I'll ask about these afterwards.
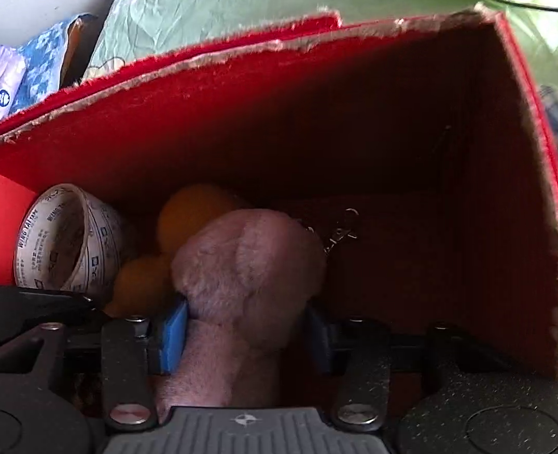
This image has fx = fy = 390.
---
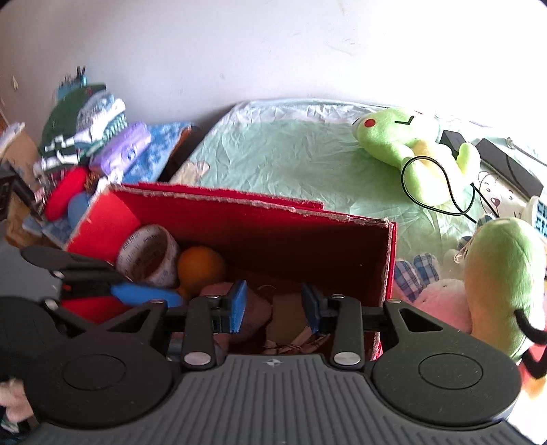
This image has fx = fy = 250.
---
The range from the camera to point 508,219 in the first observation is 0.11 m.
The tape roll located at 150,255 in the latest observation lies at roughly 0.33 m from the camera.
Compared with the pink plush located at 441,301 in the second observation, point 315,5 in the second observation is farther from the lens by 0.17 m.
